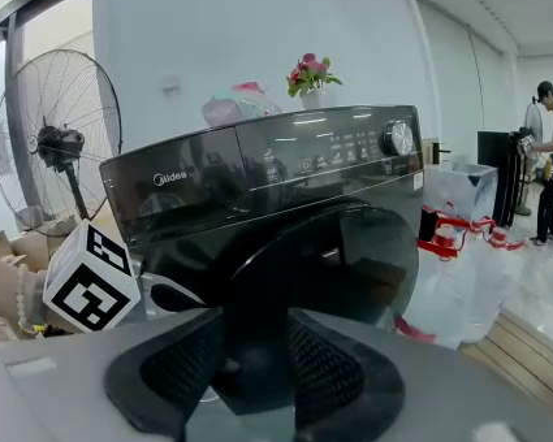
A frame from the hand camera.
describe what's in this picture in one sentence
A two-fingered gripper faces a black Midea washing machine with flowers on top, with a fan and a black-and-white patterned marker on the left and clear plastic bags with red ties and a person on the right.
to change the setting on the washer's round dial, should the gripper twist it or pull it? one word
Twist
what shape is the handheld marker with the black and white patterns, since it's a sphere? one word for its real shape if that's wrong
Cube
Let me know whether pixel (430, 246) is farther from the camera than 80 centimetres. Write 1 for yes and 0 for no.
0
nearer the camera? pixel (329, 183) or pixel (432, 267)
Pixel (329, 183)
What depth would a depth sensor at the camera report for the silver knob near (398, 138)? Roughly is fine. Say it as you would aloud.
Thirty centimetres
Find the distance between the silver knob near (398, 138) and pixel (125, 156). Roughly is fine. Say it as you would aloud.
Forty-three centimetres
